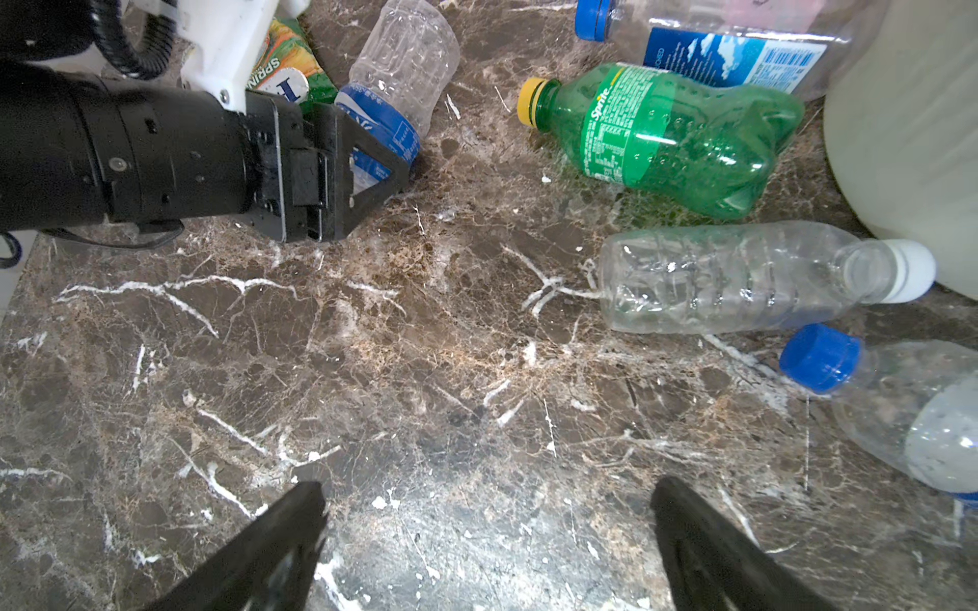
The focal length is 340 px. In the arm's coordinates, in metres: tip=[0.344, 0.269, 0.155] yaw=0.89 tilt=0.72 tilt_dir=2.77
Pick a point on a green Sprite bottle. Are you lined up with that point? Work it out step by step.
Green Sprite bottle: pixel (671, 138)
Where the gripper would land if it went straight down: (540, 429)
Offset right in the image ≈ 0.082 m
Offset up in the image ≈ 0.149 m
Image right, in the arm's axes = (cos(yaw), sin(yaw)) = (cos(0.89), sin(0.89)) = (0.629, 0.777)
Image up, in the arm's axes = (-sin(yaw), cos(yaw)) = (-0.777, 0.629)
Move = offset right * image right + offset up * image up = 0.082 * (0.629, 0.777) + 0.149 * (-0.777, 0.629) = (-0.064, 0.157) m
Target = tip + move = (0.344, 0.269) + (-0.064, 0.157) = (0.280, 0.426) m
Length of the move = sqrt((-0.064)^2 + 0.157^2) = 0.170 m
Lined up (within 0.02 m)? 0.170 >= 0.02, so no
